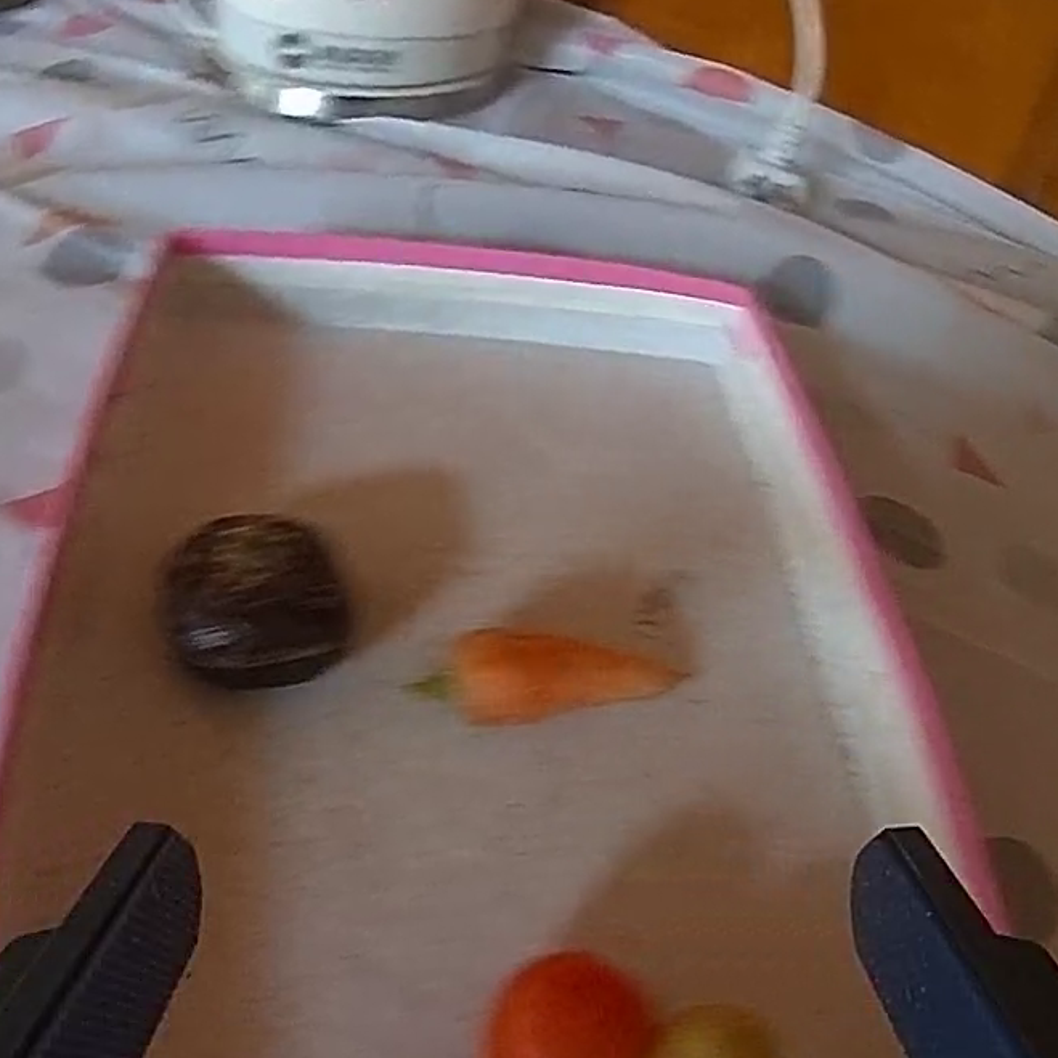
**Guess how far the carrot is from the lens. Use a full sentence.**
Along the camera's viewing axis, the carrot is 20.0 centimetres out.

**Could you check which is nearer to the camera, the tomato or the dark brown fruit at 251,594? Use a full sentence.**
Weighing the tomato against the dark brown fruit at 251,594 for camera distance, the nearer is the tomato.

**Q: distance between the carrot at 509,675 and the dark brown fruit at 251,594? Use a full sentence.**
Measured point to point, the carrot at 509,675 and the dark brown fruit at 251,594 are 5.5 centimetres apart.

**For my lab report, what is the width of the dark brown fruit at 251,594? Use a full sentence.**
The real-world width of the dark brown fruit at 251,594 is close to 3.9 centimetres.

